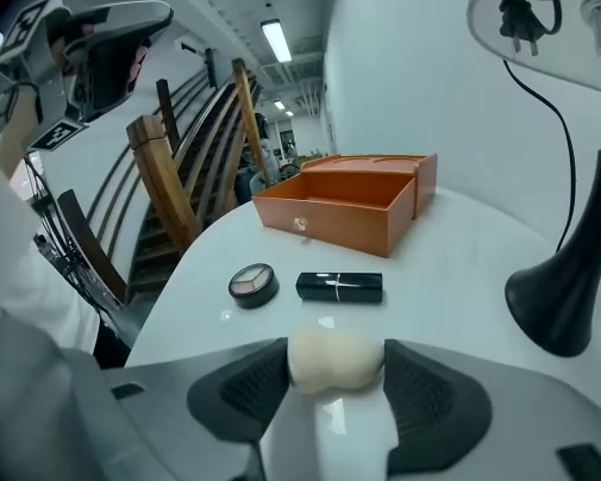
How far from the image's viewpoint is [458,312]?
9.5 centimetres

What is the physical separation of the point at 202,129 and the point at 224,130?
465 mm

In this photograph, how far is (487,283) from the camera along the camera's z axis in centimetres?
10.4

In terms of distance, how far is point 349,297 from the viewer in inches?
5.36

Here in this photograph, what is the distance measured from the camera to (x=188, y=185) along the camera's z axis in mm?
1244

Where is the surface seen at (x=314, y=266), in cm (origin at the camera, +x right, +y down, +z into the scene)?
(1.5, 2.8, 19.6)

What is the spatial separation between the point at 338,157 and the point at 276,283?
0.351m

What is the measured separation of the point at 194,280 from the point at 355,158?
1.241 ft

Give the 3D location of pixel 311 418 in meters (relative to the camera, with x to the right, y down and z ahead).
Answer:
(0.001, 0.104, 0.079)

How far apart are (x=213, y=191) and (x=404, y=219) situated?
2057mm

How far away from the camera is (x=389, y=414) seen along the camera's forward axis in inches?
2.57

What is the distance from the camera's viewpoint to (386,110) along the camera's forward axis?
618mm

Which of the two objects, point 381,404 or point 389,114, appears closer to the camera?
point 381,404

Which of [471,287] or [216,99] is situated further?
[216,99]

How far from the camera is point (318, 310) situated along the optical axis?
146mm

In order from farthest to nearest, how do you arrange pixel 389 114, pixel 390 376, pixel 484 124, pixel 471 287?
pixel 389 114 > pixel 484 124 > pixel 471 287 > pixel 390 376

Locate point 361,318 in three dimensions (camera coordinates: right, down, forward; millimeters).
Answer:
(41, 55, 113)

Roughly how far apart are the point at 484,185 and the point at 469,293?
277 mm

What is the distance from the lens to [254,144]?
8.696ft

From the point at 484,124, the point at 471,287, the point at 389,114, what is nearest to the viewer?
the point at 471,287

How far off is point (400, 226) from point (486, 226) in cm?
11.0

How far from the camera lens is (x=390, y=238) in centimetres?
16.8

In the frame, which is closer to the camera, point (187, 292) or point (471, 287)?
point (471, 287)
